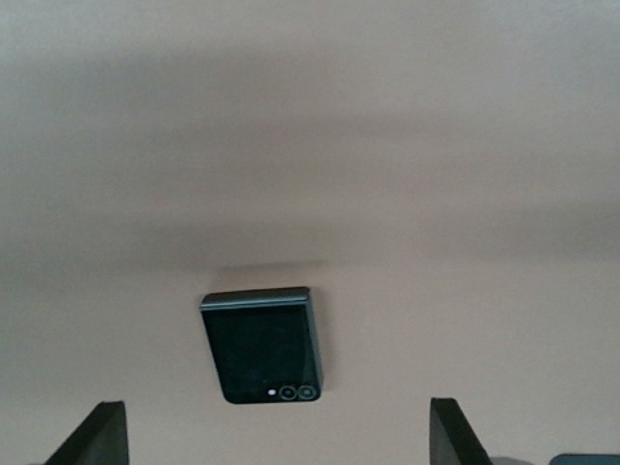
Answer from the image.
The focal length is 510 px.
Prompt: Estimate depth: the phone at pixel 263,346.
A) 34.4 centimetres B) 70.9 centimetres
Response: A)

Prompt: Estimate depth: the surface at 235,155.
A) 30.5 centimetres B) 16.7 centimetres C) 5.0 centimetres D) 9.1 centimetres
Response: A)

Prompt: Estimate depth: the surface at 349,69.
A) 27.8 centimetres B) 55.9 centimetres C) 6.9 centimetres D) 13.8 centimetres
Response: A)

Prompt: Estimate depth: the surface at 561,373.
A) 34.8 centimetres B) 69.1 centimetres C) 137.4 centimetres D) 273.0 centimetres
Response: A)

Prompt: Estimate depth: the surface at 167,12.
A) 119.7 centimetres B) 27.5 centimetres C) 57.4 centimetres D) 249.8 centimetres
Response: B)

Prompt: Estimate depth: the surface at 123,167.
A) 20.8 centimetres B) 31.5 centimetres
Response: B)

